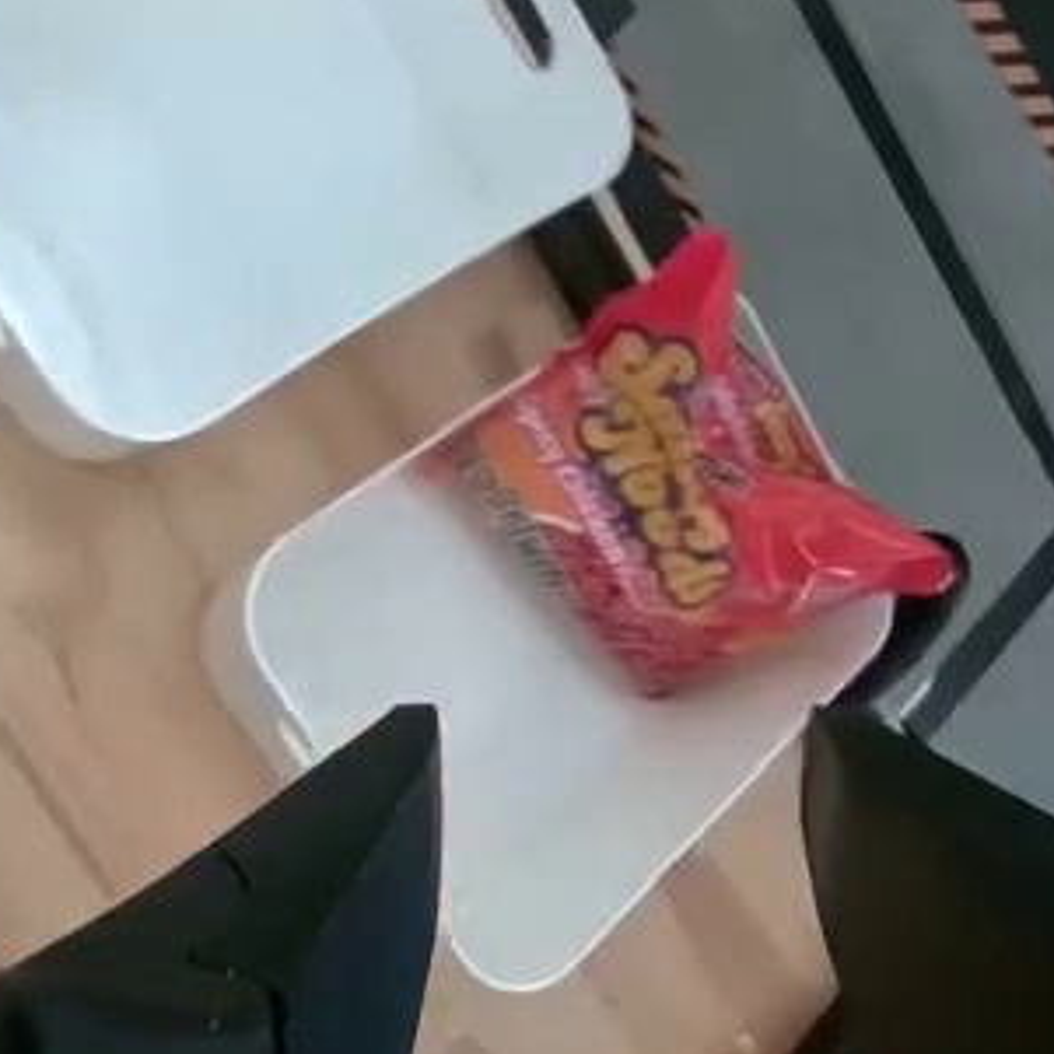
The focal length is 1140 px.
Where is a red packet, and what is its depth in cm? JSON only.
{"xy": [681, 491], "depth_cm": 33.8}
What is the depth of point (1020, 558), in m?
1.73
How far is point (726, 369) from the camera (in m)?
0.33
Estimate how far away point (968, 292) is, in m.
1.73
